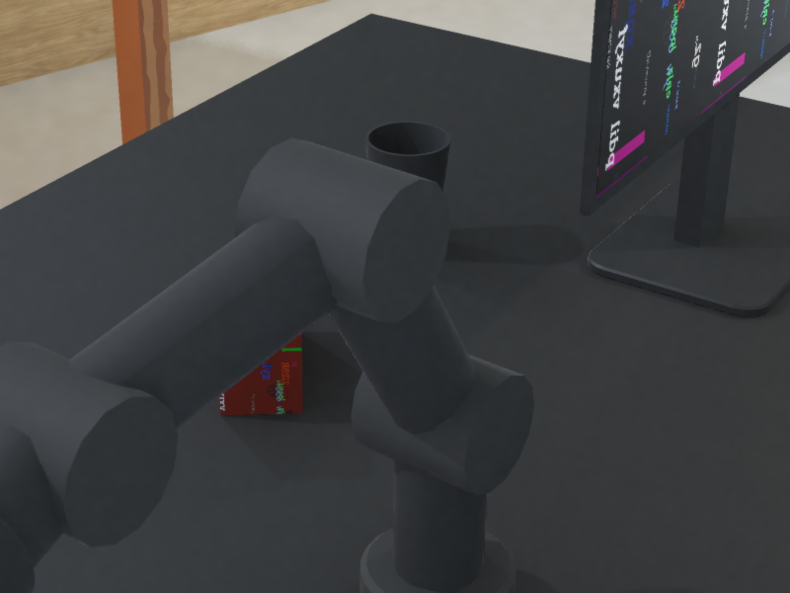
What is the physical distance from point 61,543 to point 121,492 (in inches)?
14.43

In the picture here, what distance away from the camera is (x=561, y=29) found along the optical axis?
14.753 feet

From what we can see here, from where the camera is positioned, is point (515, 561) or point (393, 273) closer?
point (393, 273)

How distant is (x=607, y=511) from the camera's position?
117.2 cm

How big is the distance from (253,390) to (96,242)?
0.325m

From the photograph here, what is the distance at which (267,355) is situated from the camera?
0.828 meters

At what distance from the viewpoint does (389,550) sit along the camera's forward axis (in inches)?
42.28

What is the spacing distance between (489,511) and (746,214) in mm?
520

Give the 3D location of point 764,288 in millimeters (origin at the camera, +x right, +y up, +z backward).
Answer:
(316, 7, -1437)

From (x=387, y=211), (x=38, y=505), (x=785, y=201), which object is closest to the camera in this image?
(x=38, y=505)

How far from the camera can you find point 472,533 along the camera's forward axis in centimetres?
102.6

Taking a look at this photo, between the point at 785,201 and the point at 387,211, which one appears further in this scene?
the point at 785,201

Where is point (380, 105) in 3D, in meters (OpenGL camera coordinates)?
(-0.015, 0.205, -1.802)

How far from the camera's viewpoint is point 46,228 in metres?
1.538

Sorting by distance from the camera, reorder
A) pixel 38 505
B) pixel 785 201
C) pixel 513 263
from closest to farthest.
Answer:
pixel 38 505, pixel 513 263, pixel 785 201

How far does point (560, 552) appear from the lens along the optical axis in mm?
1130

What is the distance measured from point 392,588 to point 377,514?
12.9 cm

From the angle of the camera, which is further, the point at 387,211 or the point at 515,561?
the point at 515,561

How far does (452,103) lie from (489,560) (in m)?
0.834

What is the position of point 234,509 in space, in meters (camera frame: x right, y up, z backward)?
(-0.112, -0.148, -1.168)

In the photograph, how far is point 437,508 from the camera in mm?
1008

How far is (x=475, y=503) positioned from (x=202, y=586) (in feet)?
0.658

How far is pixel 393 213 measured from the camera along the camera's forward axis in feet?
2.683
